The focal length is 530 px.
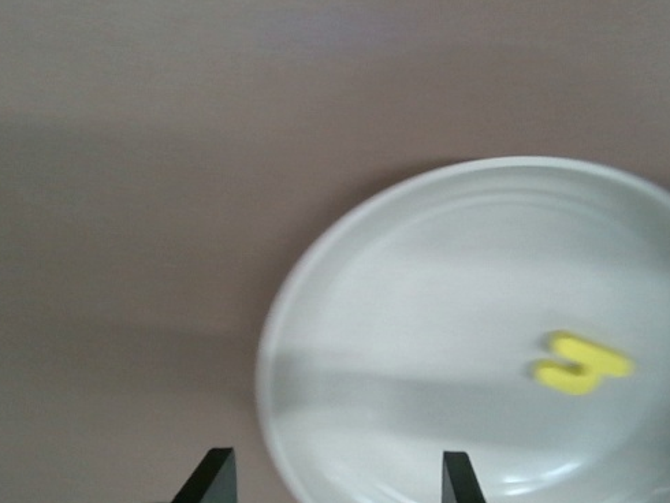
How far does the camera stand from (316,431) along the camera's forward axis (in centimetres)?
23.6

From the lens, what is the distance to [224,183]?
220mm

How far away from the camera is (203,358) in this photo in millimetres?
245

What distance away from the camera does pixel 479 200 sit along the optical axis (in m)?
0.198

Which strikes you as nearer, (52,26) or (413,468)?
(52,26)

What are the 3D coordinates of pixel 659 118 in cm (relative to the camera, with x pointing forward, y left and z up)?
(18.7, -11.9, 4.9)

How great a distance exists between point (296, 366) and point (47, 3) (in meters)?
0.168

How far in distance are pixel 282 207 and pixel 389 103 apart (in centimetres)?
5.9

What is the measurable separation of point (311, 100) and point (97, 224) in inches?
4.18

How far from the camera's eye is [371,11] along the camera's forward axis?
194 mm

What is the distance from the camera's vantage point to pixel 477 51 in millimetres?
191

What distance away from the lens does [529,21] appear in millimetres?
186

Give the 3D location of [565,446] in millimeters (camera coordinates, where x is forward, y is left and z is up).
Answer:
(226, -104, -88)

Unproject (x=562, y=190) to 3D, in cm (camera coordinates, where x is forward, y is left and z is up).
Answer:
(19.0, -8.4, 2.2)

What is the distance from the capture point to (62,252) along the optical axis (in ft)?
0.786

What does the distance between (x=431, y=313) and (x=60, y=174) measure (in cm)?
16.4

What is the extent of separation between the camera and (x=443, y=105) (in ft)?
0.651

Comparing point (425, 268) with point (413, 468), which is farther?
point (413, 468)

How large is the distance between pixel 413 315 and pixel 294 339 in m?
0.050

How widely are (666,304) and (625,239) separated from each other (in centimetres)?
3.3

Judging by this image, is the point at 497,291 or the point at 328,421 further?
the point at 328,421
